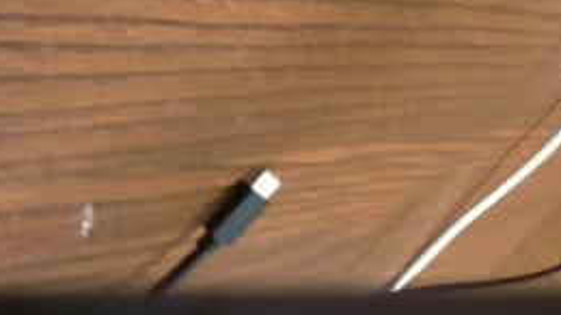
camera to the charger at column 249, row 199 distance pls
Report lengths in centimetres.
23.5cm.
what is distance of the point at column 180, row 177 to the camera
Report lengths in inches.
8.3in.
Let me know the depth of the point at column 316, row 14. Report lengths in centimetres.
19.1cm.
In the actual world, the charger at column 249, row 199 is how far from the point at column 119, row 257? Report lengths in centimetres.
4.3cm.
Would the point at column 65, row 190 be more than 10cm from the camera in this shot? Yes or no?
Yes.
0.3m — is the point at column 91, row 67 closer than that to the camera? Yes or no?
Yes.
